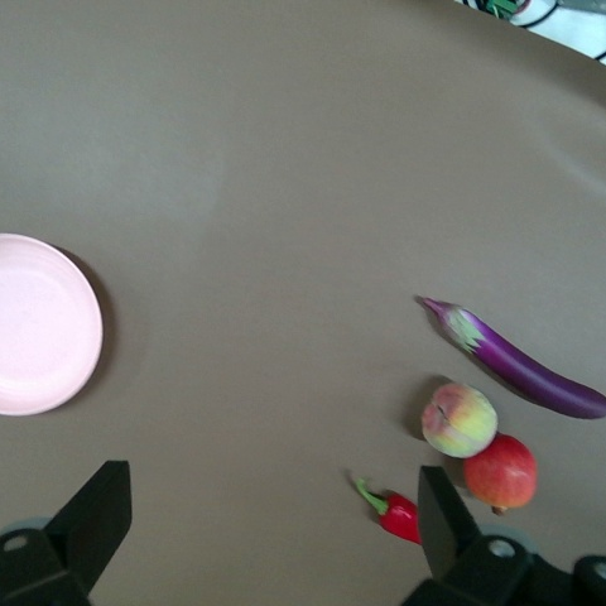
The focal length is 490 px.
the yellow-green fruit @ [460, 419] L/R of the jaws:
Right
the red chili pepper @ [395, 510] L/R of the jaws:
Right
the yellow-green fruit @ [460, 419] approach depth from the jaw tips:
335 millimeters
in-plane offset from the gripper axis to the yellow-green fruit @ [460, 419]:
Right: 169 millimeters / down: 82 millimeters
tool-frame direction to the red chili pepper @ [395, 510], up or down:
Down
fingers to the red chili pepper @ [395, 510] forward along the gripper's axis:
375 millimeters
